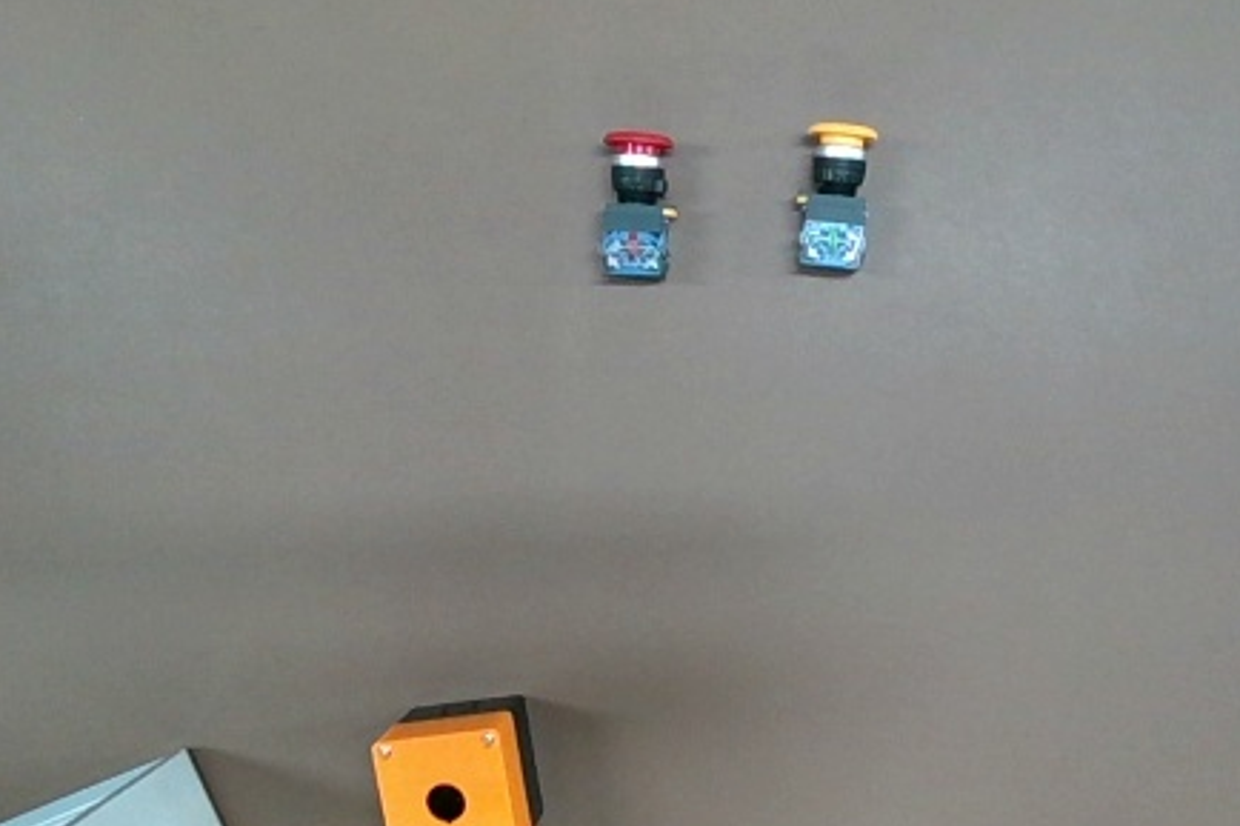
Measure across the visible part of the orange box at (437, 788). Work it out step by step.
Actual size ≈ 8.5 cm
Edges: (380, 796), (536, 775)
Size in pixels = √((536 − 380)² + (796 − 775)²) = 157 px
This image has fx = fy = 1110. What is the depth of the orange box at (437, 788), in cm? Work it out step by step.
Distance = focal length × actual size / size in pixels = 1110 × 8.5 / 157 = 60.1 cm
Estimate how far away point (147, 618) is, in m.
0.660
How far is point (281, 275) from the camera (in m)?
0.632
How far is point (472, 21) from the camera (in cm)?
61.2
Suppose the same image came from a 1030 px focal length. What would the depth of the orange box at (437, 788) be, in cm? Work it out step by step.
Distance = focal length × actual size / size in pixels = 1030 × 8.5 / 157 = 55.8 cm
